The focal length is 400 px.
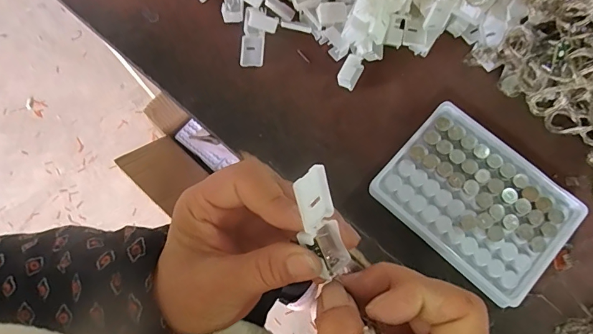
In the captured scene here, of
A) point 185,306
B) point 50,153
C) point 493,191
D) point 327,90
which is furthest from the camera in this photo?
point 50,153

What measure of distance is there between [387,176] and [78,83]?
1.15m

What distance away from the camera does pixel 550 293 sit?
11.88 inches

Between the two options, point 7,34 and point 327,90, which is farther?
point 7,34

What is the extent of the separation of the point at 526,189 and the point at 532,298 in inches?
3.22

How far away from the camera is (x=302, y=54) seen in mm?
360

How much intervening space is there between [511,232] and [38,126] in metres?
1.22

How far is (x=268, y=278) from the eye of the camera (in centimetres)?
19.4

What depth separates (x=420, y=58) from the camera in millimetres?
358

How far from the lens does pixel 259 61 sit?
1.170 feet

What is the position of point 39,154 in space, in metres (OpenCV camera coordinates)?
(-0.697, -0.035, 1.097)

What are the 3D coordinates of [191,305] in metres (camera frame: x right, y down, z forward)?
(-0.054, 0.071, 0.208)

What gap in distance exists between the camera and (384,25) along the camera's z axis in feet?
1.11

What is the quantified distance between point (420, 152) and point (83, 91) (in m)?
1.13

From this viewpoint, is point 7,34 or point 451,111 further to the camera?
point 7,34

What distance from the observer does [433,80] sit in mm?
351

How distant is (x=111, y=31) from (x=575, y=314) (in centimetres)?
45.0

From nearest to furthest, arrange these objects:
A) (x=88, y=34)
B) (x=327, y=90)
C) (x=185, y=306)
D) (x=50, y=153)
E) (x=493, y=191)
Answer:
(x=185, y=306), (x=493, y=191), (x=327, y=90), (x=50, y=153), (x=88, y=34)

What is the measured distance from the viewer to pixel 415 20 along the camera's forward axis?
352 mm

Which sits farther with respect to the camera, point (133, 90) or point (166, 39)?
point (133, 90)

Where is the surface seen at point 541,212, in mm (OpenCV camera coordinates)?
(178, 33, 293)

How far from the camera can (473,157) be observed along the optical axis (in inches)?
12.10

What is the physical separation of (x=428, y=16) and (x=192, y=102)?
21.2 centimetres
